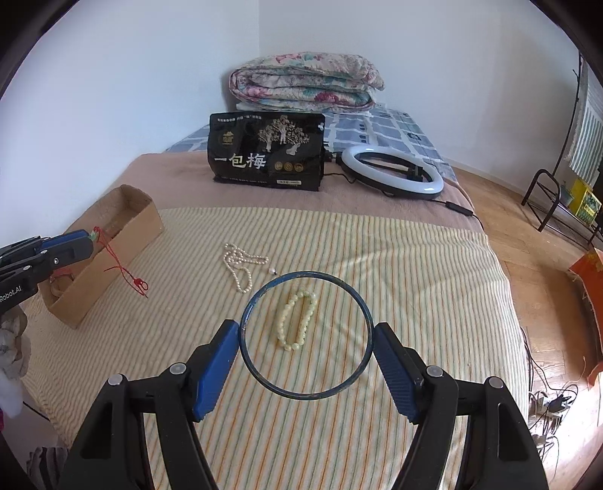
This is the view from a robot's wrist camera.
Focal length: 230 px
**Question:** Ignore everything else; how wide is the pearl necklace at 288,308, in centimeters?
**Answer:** About 3.3cm

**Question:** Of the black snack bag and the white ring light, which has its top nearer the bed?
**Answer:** The white ring light

